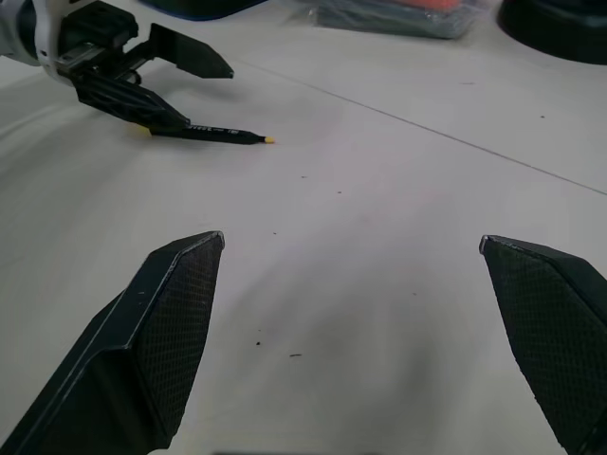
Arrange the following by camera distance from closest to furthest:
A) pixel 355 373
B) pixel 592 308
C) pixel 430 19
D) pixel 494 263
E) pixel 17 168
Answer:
1. pixel 592 308
2. pixel 494 263
3. pixel 355 373
4. pixel 17 168
5. pixel 430 19

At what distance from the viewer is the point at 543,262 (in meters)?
0.077

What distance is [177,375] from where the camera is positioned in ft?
0.234

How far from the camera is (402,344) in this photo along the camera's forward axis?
0.179m

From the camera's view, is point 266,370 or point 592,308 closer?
point 592,308

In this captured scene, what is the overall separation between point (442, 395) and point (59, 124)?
0.359 metres

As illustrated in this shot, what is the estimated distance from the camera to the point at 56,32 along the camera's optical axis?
0.849 feet

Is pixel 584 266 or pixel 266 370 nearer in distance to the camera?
pixel 584 266

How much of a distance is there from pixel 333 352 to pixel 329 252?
6.3 cm

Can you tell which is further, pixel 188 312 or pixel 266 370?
pixel 266 370

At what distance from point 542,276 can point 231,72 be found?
313 millimetres

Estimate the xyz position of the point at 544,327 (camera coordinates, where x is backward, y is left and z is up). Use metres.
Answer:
(-0.075, -0.050, -0.021)

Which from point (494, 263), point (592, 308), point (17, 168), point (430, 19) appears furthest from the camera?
point (430, 19)

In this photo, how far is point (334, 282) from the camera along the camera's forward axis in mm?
210

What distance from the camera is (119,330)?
60 mm

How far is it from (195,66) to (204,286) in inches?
11.81

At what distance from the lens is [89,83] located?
0.267m

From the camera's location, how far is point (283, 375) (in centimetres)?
17.6

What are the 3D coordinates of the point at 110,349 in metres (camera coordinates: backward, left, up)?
(-0.057, 0.029, -0.019)

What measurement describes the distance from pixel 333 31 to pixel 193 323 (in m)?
0.463

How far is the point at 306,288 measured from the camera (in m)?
0.209

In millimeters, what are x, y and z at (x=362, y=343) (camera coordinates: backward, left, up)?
(-184, -32, -58)
